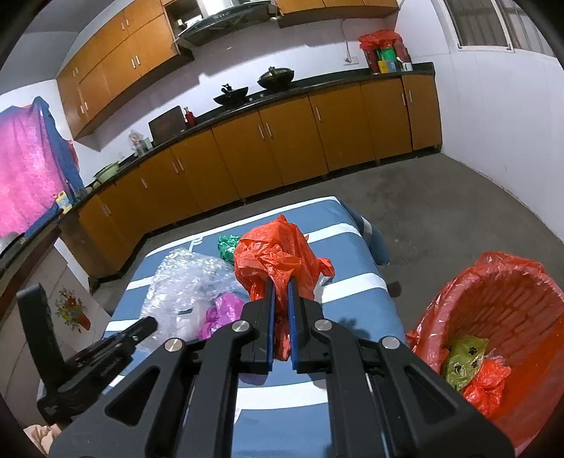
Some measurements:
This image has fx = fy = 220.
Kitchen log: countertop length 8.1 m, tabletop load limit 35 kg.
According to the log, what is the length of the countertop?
The countertop length is listed as 8.1 m.
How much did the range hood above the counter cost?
Can't tell from the photo.
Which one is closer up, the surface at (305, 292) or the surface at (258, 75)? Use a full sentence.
Between the surface at (305, 292) and the surface at (258, 75), the lens is nearest to the surface at (305, 292).
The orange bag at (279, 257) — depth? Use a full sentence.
The camera is separated from the orange bag at (279, 257) by 0.12 meters.
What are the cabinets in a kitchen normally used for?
They are normally used for storing dishes, cookware and food.
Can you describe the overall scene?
It is a kitchen with brown cabinets, a dark countertop and white walls. In front is a table with a blue and white striped cover holding several crumpled plastic bags, with a red-lined container to the right. Black robot gripper parts reach in from the bottom.
